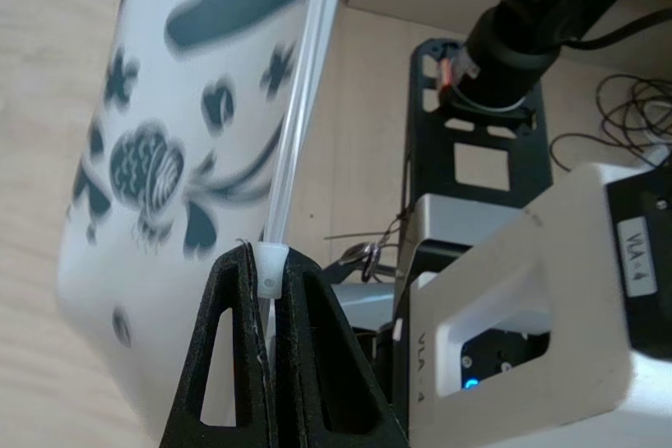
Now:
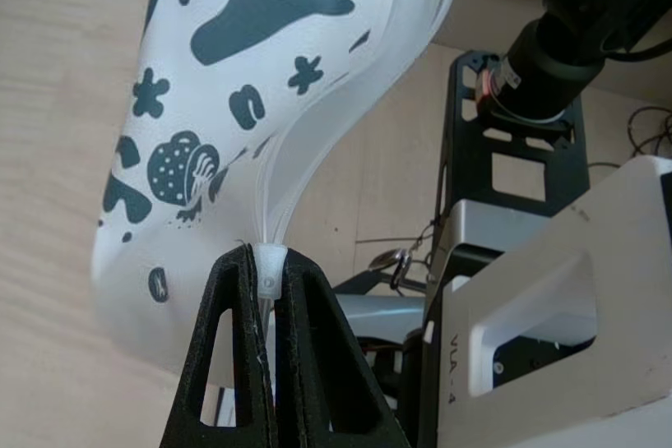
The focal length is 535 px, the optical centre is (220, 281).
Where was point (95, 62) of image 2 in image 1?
[37, 86]
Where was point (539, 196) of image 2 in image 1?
[504, 186]
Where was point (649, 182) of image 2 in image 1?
[594, 191]
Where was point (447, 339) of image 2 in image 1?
[415, 336]
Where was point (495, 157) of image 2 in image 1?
[458, 147]
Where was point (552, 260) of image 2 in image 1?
[508, 264]
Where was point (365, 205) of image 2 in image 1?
[339, 189]
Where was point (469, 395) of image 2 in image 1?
[437, 395]
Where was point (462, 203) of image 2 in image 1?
[426, 198]
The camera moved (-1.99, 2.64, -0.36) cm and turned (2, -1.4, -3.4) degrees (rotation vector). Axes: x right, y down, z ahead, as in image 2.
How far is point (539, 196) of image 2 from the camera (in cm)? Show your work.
In image 1: (504, 186)
Lens distortion: small
Corrected for the turn = (504, 186) rotated by (-2, 1.4, 3.4) degrees = (524, 221)
Parallax in y = 221 - 196 = 25 px
Pixels from centre = 221 - 281 = -60 px
Depth = (focal length · move down - pixels from centre · move ahead) / parallax = (535 · 2.64 - (-60) · (-0.36)) / 25 = (1412.4 - 21.6) / 25 = 1390.8 / 25 = 55.6 cm
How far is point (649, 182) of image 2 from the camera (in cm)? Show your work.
In image 1: (594, 191)
Lens distortion: small
Corrected for the turn = (594, 191) rotated by (-2, 1.4, 3.4) degrees = (616, 232)
Parallax in y = 232 - 182 = 50 px
Pixels from centre = 232 - 281 = -49 px
Depth = (focal length · move down - pixels from centre · move ahead) / parallax = (535 · 2.64 - (-49) · (-0.36)) / 50 = (1412.4 - 17.64) / 50 = 1394.76 / 50 = 27.9 cm
